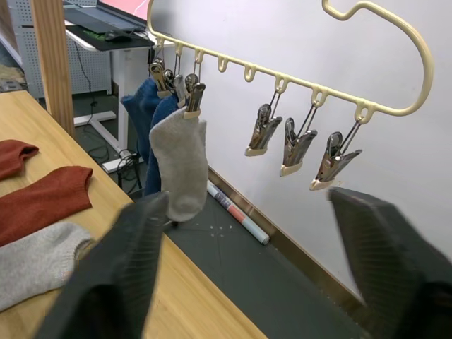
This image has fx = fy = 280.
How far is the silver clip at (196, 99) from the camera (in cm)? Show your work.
Real size ≈ 4.1 cm
Edges: (191, 118), (201, 83)
Size in the image = √((201 - 191)² + (118 - 83)²) = 36 px
Depth = focal length × real size / size in the image = 280 × 4.1 / 36 = 31.9 cm
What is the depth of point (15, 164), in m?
0.431
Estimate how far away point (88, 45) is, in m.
1.019
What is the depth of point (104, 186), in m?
0.450
